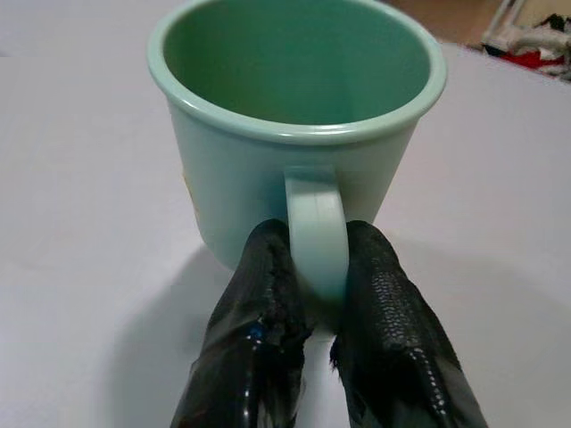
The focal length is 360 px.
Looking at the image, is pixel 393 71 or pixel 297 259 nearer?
pixel 297 259

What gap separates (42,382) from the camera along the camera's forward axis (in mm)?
147

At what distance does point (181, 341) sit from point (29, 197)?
4.88 inches

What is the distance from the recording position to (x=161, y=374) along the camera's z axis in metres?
0.16

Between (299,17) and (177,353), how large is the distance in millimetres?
148

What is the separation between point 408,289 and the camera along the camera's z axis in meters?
0.07

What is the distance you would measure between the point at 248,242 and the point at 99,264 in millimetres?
135

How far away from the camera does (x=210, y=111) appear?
3.13 inches

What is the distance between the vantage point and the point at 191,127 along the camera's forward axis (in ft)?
0.29

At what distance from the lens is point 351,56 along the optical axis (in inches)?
5.25

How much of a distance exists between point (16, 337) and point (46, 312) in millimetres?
14

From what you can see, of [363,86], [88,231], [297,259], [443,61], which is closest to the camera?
[297,259]

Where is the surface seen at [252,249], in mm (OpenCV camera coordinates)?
(-7, 8, 75)

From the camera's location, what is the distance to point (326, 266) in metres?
0.07

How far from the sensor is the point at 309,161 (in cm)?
8.1

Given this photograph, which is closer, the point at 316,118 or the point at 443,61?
the point at 443,61

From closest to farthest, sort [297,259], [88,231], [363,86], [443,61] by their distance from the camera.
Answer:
1. [297,259]
2. [443,61]
3. [363,86]
4. [88,231]

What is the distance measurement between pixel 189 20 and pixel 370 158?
0.233 feet

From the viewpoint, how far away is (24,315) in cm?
16.1

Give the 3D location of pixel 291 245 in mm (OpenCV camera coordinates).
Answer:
(1, 7, 73)

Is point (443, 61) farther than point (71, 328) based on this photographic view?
No

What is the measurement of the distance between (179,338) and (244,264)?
0.373 feet

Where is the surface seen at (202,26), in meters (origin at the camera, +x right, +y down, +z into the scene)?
(-0.027, -0.059, 0.115)
